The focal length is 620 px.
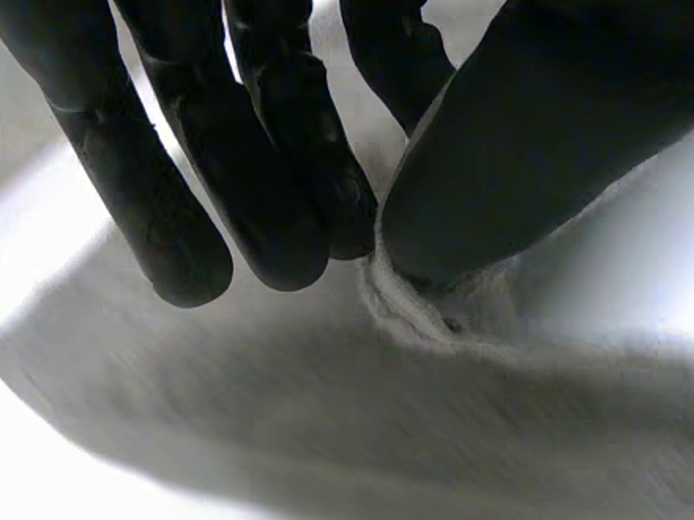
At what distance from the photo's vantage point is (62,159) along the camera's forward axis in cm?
59.9

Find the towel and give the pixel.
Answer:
(451, 435)

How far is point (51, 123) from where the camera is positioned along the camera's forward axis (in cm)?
65.4

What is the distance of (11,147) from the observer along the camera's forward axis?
25.12 inches

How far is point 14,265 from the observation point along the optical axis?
45.6 cm

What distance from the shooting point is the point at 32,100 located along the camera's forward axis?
2.095 ft
